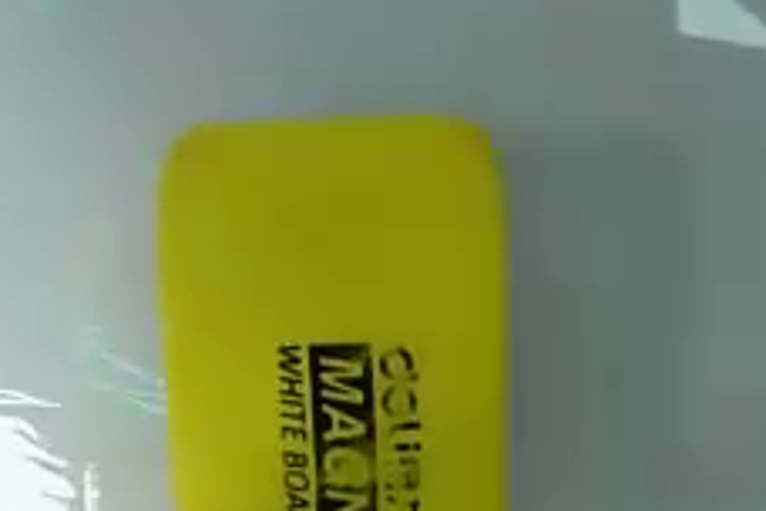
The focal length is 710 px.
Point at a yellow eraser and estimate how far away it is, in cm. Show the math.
Position in the image: (334, 250)
Edge pixels: (173, 463), (502, 463)
Span in the image = 502 - 173 = 329 px
Physical span: about 4.2 cm
Distance from the camera = focal length * physical span / span in the image = 710 * 4.2 / 329 = 9.1 cm
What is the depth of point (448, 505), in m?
0.09
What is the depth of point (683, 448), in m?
0.12
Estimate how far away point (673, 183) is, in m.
0.12
